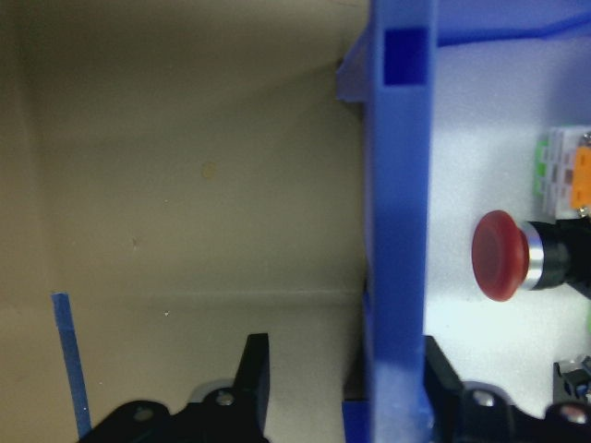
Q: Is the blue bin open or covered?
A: The blue bin is open at the top.
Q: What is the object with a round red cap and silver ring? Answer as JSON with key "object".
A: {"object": "push button"}
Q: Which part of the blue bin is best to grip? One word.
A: Rim
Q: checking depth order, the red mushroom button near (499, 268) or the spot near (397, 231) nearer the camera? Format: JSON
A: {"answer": "spot near (397, 231)"}
